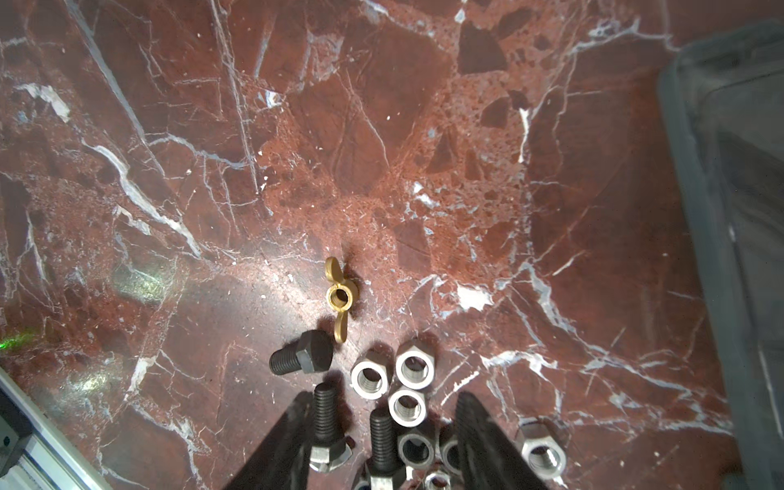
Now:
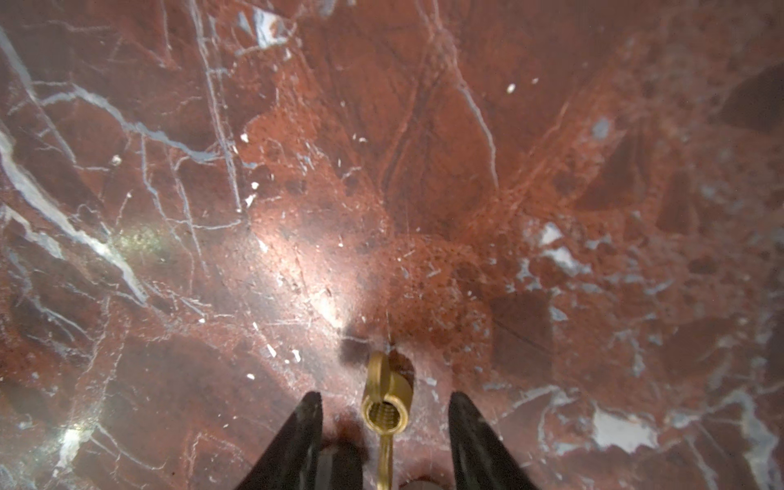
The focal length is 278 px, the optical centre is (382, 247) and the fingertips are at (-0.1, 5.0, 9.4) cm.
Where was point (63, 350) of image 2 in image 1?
[143, 297]
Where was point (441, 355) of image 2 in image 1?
[371, 264]
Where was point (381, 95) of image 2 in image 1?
[328, 126]
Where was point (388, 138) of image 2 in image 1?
[333, 146]
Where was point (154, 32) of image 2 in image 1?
[214, 104]
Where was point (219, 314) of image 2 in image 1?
[244, 257]
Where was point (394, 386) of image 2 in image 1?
[344, 282]
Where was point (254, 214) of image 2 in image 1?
[265, 194]
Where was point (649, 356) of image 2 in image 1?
[477, 248]
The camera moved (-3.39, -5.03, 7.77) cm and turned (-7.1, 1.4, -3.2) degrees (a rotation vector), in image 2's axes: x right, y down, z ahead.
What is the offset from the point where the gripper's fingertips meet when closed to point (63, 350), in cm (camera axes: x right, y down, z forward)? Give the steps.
Same point in image 1: (143, 297)
Lens distortion: small
Corrected for the turn = (143, 297) rotated by (7.1, -1.4, 3.2) degrees = (132, 249)
Shift in y = 249 - 350 = -101 px
Pixels from centre = 249 - 247 = 2 px
Depth = (focal length * move down - pixels from centre * move ahead) / shift = (278 * (-5.03) - 2 * 7.77) / (-101) = (-1398.34 - 15.54) / (-101) = -1413.88 / (-101) = 14.0 cm
Right of the camera ~ -16.2 cm
Down from the camera ~ 4.9 cm
Offset = (right, down, depth) - fingertips = (-16.2, 4.9, 14.0) - (-0.1, 5.0, 9.4) = (-16.1, -0.1, 4.6) cm
Would the fingertips close on that exact spot? no
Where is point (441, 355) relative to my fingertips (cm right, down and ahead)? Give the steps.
Same point in image 1: (371, 264)
Lens distortion: small
Corrected for the turn = (371, 264) rotated by (7.1, -1.4, 3.2) degrees = (364, 229)
Shift in y = 229 - 355 = -126 px
Pixels from centre = 229 - 247 = -18 px
Depth = (focal length * move down - pixels from centre * move ahead) / shift = (278 * (-5.03) - (-18) * 7.77) / (-126) = (-1398.34 - (-139.86)) / (-126) = -1258.48 / (-126) = 10.0 cm
Right of the camera ~ 2.1 cm
Down from the camera ~ 3.6 cm
Offset = (right, down, depth) - fingertips = (2.1, 3.6, 10.0) - (-0.1, 5.0, 9.4) = (2.2, -1.4, 0.6) cm
Would the fingertips close on that exact spot? maybe
